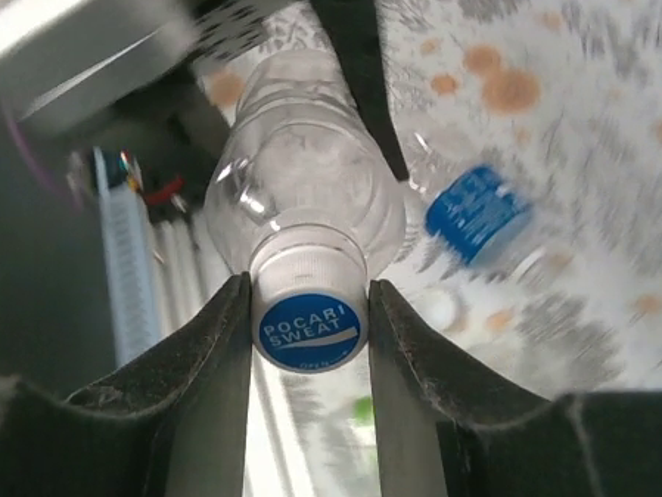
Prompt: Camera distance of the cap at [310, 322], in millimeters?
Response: 111 mm

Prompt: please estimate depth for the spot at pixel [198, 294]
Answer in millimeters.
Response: 492 mm

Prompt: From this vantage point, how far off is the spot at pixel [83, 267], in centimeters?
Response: 53.6 cm

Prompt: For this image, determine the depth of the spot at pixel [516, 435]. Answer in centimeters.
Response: 3.4 cm

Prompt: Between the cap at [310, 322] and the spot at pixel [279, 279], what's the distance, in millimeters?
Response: 31 mm

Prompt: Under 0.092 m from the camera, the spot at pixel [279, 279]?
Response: no

